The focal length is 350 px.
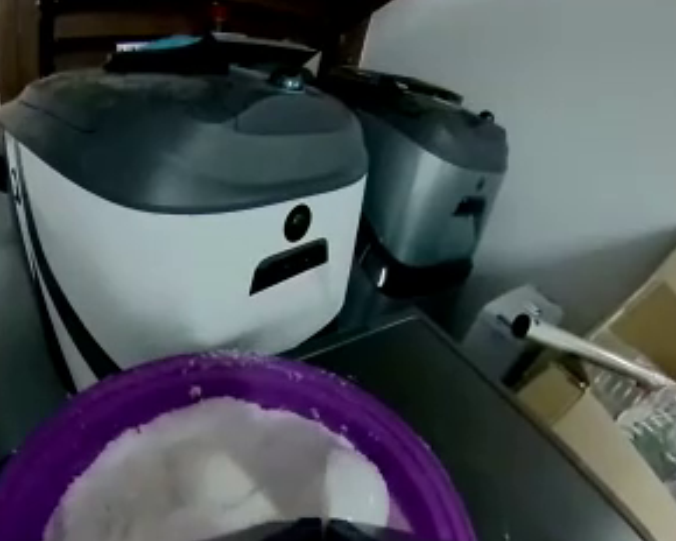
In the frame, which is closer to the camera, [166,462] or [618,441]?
[166,462]

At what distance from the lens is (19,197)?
1.398 ft

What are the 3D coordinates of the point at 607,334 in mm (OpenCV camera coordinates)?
(536, 104, 597)

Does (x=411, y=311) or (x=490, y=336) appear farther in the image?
(x=490, y=336)

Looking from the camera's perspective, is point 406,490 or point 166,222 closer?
point 406,490

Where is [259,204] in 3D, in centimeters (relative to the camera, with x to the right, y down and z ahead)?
(-9.2, -8.1, 42.1)

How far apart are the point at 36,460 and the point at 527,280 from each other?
4.454ft

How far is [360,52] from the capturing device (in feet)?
5.543

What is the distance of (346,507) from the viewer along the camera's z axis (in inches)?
4.10

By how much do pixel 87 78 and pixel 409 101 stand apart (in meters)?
0.683

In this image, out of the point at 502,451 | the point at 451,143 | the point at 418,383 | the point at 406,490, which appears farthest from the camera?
the point at 451,143

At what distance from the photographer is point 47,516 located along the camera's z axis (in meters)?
0.089

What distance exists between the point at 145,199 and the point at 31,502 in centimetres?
30.8

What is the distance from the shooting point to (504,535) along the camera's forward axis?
0.238m

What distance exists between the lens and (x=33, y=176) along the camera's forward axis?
36.3 centimetres

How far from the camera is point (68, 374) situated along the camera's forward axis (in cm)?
59.4

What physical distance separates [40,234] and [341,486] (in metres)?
0.534

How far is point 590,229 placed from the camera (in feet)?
3.345

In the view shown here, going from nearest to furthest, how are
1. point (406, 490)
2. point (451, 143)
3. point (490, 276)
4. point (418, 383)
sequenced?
point (406, 490)
point (418, 383)
point (451, 143)
point (490, 276)

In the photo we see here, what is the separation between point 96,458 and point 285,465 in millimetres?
82

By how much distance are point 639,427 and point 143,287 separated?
92.7 cm

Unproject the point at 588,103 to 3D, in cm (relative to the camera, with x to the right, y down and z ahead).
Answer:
(75.9, -54.6, 95.5)

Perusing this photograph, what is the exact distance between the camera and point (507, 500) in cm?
26.9
